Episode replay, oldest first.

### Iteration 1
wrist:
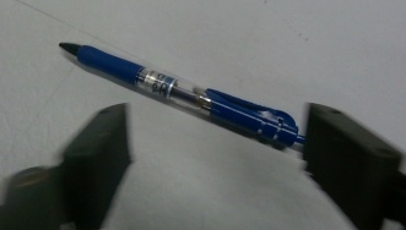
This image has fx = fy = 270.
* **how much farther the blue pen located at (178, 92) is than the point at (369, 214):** 7.1 centimeters
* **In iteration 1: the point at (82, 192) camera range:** 6.5 centimeters

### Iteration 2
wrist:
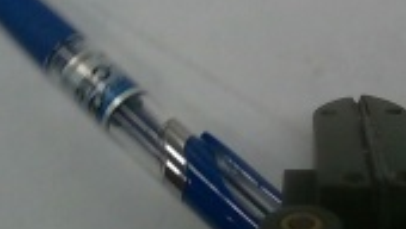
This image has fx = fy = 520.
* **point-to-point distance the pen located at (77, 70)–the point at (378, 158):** 7.4 centimeters
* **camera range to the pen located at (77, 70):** 12.4 centimeters
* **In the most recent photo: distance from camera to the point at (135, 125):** 11.8 centimeters
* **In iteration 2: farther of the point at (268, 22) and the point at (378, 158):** the point at (268, 22)
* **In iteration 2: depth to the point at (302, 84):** 11.7 centimeters
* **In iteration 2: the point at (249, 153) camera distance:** 11.7 centimeters
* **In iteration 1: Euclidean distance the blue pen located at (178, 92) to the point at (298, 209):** 8.3 centimeters
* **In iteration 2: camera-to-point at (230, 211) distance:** 8.6 centimeters
